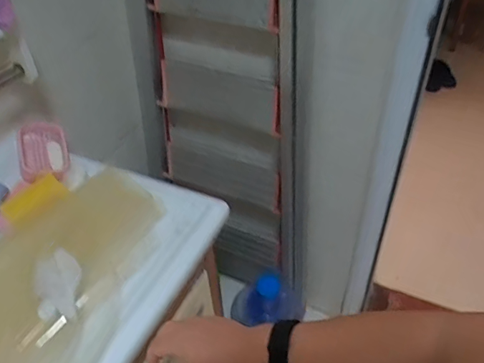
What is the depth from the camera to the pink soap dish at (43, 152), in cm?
87.6
